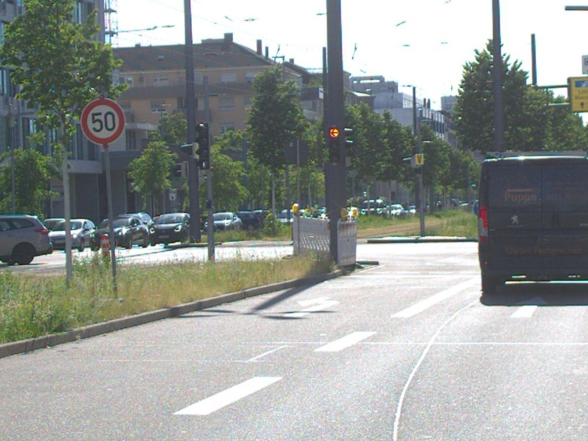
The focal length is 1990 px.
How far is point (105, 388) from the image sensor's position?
16231 millimetres

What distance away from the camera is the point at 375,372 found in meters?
17.6

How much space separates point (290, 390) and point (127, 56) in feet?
56.7

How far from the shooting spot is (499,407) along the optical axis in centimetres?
1464

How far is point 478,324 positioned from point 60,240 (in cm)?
3550

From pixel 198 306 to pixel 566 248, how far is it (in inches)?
283

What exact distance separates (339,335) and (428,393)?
21.8 feet

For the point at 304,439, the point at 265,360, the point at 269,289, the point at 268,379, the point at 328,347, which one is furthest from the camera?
the point at 269,289

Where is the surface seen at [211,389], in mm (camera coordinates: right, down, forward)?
(-671, 1360, 16144)

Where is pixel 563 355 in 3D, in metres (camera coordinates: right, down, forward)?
(2.62, 1.31, 19.46)

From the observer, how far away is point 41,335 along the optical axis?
20813 mm

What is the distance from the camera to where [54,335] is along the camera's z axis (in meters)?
20.9

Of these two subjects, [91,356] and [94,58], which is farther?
[94,58]

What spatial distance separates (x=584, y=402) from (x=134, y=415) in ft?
11.4

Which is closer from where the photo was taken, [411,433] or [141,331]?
[411,433]

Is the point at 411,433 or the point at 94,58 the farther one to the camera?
the point at 94,58

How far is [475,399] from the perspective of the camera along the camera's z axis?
49.8 ft

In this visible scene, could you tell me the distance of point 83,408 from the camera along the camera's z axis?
14.8m

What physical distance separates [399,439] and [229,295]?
55.1ft

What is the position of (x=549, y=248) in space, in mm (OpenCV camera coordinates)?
(4019, 430, 31401)

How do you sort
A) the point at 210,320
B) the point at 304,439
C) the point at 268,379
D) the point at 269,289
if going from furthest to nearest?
the point at 269,289 → the point at 210,320 → the point at 268,379 → the point at 304,439

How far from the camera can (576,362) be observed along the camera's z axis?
18661 mm

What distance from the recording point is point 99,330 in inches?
868
